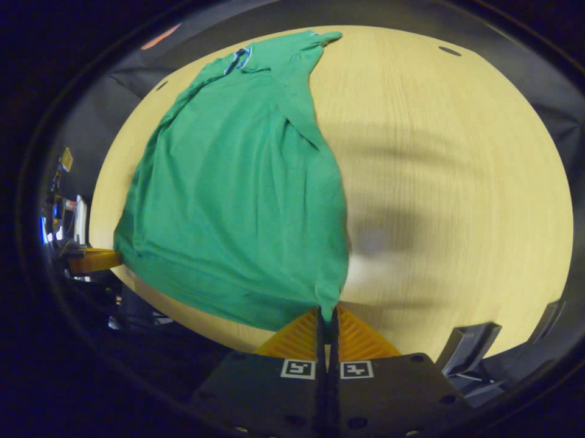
Please tell me the depth of the spot at (298,334) as seen from the camera. Tell me briefly.
Answer:
0.096 metres.
Please tell me the depth of the spot at (395,96) as seen from the camera. Tell me briefly.
Answer:
0.150 metres.
Please tell me the depth of the spot at (479,263) as seen from the camera. Tell me briefly.
Answer:
0.102 metres.
Please tell me the depth of the spot at (237,222) as seen from the camera. Tell me briefly.
Answer:
0.167 metres.
